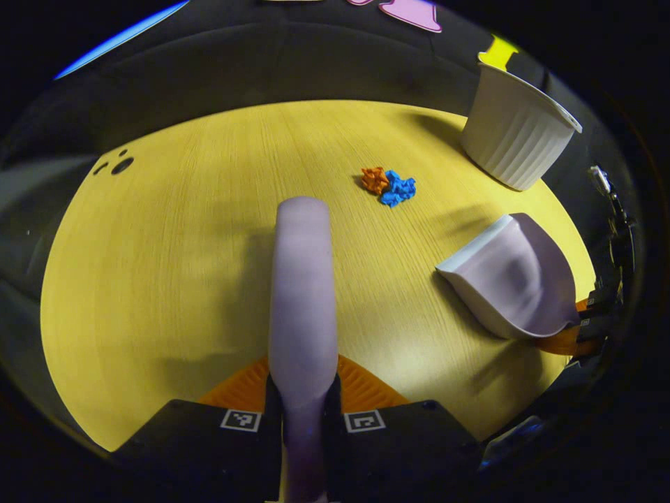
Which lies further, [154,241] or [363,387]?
[154,241]

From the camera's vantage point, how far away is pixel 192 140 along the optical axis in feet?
0.928

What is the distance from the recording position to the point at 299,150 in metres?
0.280

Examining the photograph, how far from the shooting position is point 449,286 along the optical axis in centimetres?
20.9

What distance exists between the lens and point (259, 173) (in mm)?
248

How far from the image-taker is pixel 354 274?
0.662 feet

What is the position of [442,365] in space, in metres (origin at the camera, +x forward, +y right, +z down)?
(0.169, 0.107, 0.119)

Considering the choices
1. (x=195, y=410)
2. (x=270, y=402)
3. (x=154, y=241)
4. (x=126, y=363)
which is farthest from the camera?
(x=154, y=241)

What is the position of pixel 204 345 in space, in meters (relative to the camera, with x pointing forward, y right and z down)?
(0.149, -0.107, 0.091)

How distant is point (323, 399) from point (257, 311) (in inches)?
4.11

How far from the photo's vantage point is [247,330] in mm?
163

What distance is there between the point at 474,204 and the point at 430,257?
0.145m

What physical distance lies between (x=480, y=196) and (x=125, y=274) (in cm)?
48.7

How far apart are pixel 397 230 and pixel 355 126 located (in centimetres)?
24.4

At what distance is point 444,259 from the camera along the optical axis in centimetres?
22.2

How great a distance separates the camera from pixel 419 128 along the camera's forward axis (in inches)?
14.44

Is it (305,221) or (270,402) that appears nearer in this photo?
(270,402)

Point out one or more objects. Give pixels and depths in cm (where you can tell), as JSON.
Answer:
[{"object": "dustpan", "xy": [514, 276]}, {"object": "white ribbed garbage bin", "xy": [517, 137]}, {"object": "yellow desktop", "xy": [168, 279], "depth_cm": 16.9}, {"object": "orange crumpled scrap", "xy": [373, 180], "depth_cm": 24.8}, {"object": "lilac broom", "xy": [302, 279], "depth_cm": 12.5}]
